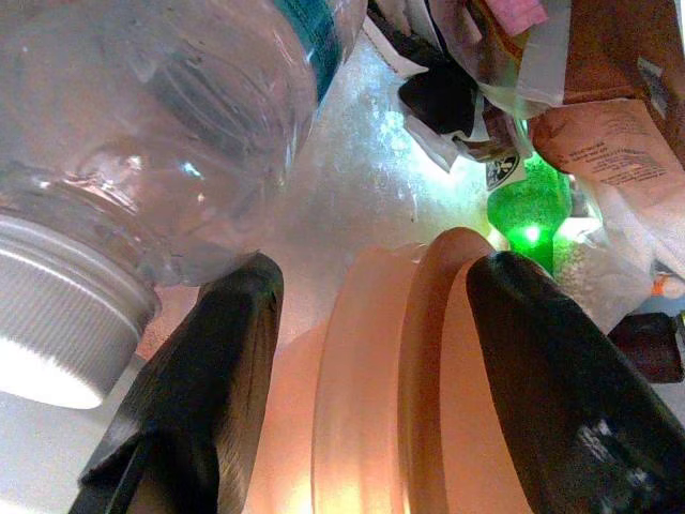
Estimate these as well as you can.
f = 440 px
[request] Does the gap between the lens and the surface at 522,191 exceed 0.2 m?
[reply] Yes
[request] From the surface at 495,209, how far is the round orange lidded container at 416,375, in meters? Reply in plain English.
[reply] Around 0.311 m, point to point.
[request] Estimate how far from the lens the surface at 551,65 is. Use meters. Reply in plain English.
[reply] Approximately 0.256 m.
[request] So which is further, the round orange lidded container at 416,375 or the surface at 589,352? Reply in plain English.
[reply] the round orange lidded container at 416,375
